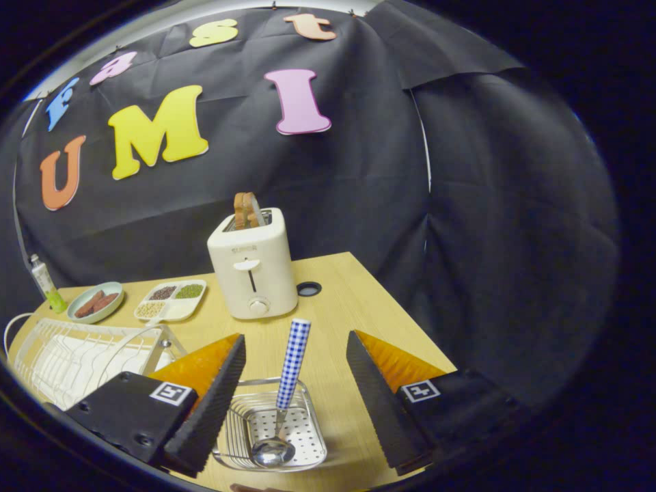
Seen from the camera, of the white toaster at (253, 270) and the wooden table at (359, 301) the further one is the wooden table.
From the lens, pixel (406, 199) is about 0.71 m away.
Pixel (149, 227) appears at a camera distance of 0.50 m.
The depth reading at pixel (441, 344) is 0.70 m.
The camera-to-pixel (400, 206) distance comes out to 0.71 m.
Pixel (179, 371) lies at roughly 0.07 m from the camera.
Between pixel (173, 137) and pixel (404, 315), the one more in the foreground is pixel (404, 315).
